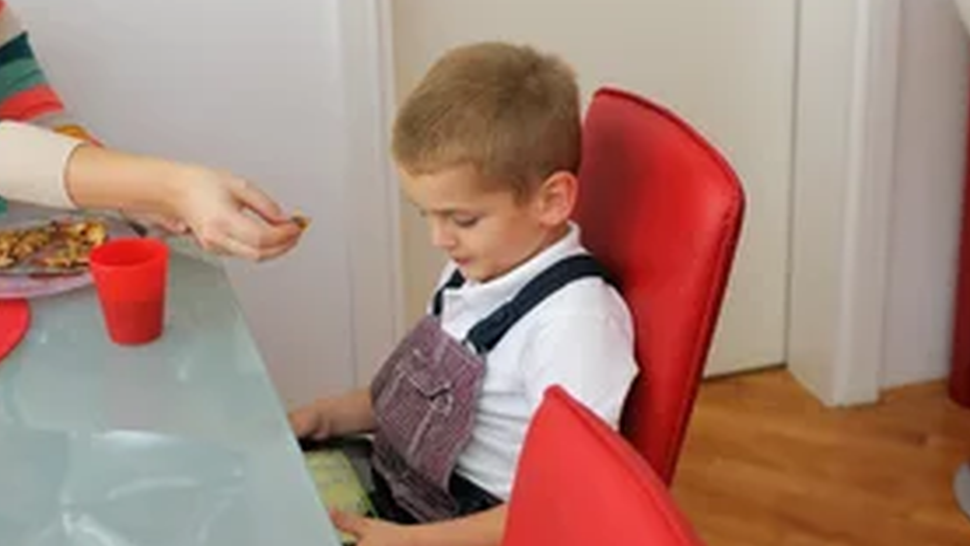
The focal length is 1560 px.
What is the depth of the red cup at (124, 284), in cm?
145.9
